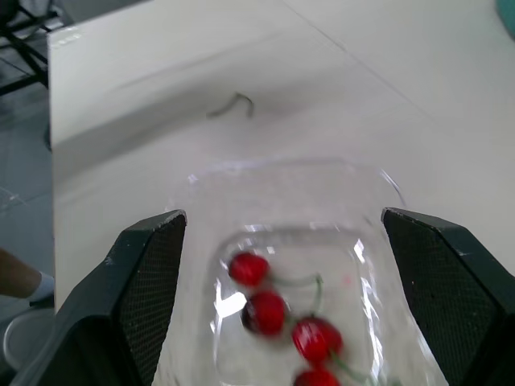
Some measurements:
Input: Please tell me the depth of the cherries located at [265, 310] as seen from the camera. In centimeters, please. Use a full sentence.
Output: The depth of the cherries located at [265, 310] is 20.1 centimeters.
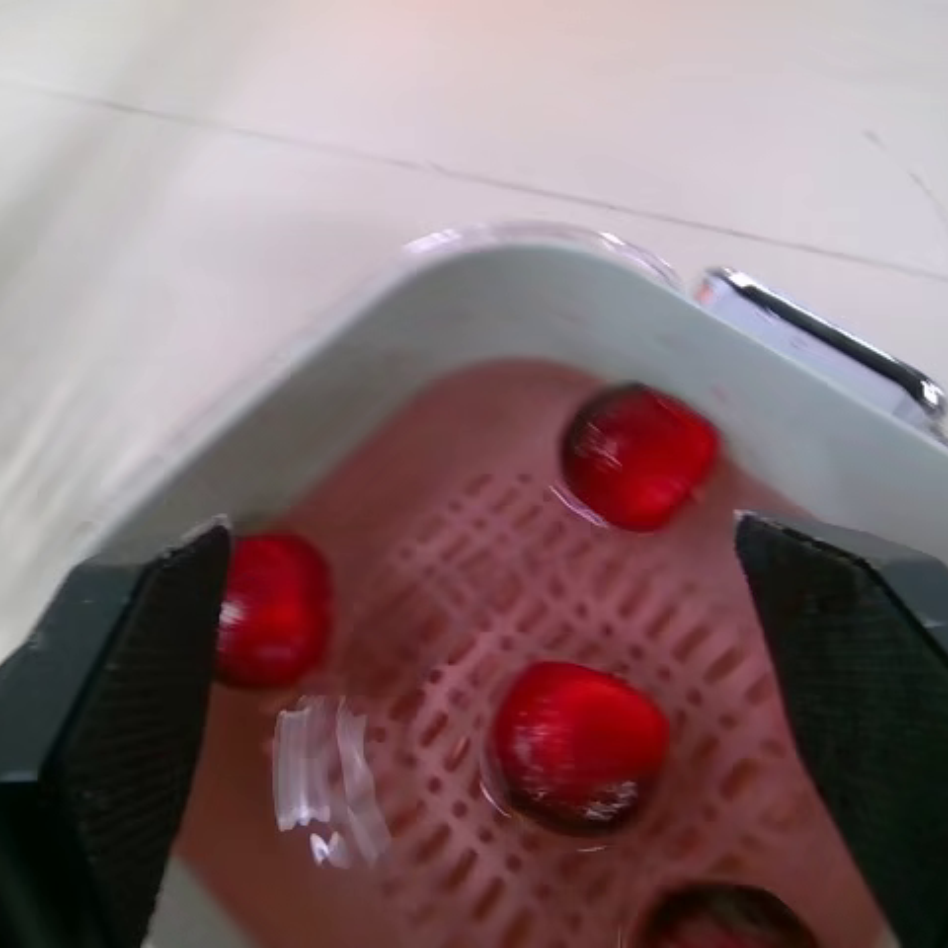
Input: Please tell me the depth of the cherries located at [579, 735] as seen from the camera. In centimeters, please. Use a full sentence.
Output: The depth of the cherries located at [579, 735] is 13.4 centimeters.
